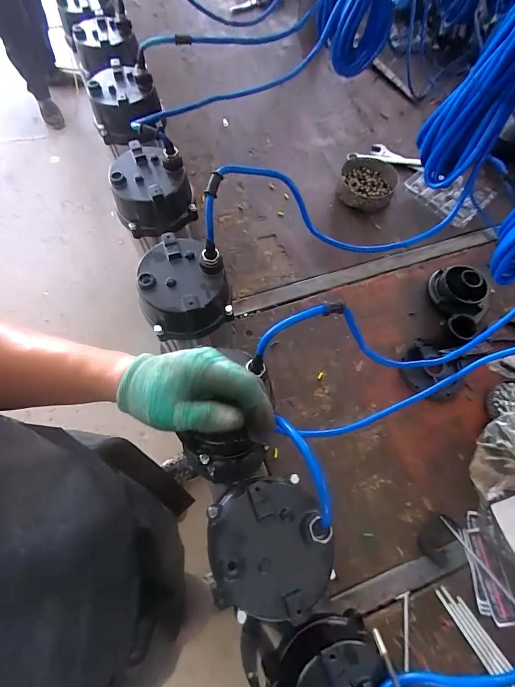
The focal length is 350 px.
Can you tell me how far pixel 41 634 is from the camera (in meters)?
0.216

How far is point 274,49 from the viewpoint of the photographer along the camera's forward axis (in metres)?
1.016

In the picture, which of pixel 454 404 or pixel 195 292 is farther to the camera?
pixel 454 404

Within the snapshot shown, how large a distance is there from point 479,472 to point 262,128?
1.063 meters

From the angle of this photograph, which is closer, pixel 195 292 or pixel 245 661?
pixel 195 292

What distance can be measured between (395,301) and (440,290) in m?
0.084

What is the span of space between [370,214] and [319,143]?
0.858 ft

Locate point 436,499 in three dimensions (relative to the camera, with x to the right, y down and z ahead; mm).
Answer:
(290, 252, 566)

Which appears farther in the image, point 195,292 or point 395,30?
point 395,30

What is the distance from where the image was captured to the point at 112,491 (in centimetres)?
34.3

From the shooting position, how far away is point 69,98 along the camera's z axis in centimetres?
183.3

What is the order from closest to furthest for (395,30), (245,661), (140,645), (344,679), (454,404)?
(344,679)
(140,645)
(245,661)
(454,404)
(395,30)

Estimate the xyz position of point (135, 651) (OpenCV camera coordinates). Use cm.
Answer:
(-11.8, 29.9, 33.9)

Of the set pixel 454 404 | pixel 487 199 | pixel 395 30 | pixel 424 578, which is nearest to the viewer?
pixel 424 578

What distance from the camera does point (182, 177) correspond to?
19.53 inches

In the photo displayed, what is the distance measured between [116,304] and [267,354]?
1277 mm

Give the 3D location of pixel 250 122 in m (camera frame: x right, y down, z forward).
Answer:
(-0.021, -0.638, 1.007)

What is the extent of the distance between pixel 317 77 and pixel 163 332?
0.949 metres

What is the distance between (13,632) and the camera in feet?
0.654

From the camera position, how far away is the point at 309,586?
0.306m

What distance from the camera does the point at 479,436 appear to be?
0.591 m

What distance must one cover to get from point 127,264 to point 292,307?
1.244m

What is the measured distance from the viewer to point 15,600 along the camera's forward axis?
204 millimetres
